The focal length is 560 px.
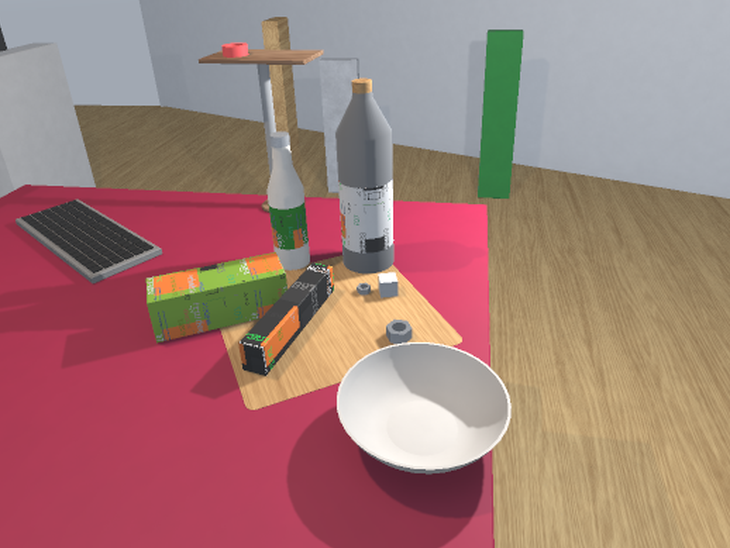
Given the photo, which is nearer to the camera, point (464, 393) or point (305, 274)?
point (464, 393)

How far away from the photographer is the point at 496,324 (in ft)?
7.618

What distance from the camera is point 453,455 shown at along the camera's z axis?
614mm

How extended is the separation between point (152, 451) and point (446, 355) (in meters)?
0.353

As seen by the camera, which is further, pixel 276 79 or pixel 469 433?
pixel 276 79

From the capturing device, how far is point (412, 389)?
0.695 meters

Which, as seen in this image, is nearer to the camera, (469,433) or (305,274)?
(469,433)

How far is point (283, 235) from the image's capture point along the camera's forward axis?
921mm

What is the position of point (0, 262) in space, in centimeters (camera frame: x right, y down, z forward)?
(-66.4, -2.1, 101.4)

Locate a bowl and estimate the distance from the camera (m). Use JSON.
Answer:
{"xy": [423, 407], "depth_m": 0.675}

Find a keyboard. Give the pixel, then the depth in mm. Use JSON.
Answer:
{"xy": [88, 240], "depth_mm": 1041}

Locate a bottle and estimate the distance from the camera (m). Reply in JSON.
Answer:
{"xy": [365, 183], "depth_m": 0.851}

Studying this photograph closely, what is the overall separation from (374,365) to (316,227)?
1.506 ft

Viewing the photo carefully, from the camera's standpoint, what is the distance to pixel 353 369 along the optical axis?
67.0 cm

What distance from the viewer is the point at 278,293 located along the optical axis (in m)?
0.830

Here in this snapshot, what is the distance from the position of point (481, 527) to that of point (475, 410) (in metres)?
0.135

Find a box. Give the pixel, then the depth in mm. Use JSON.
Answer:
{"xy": [214, 296], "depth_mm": 795}

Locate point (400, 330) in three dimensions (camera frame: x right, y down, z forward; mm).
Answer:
(51, 78, 800)

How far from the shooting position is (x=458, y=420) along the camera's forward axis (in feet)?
2.153

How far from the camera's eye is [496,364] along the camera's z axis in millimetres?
2122

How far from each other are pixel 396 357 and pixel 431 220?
0.456 m
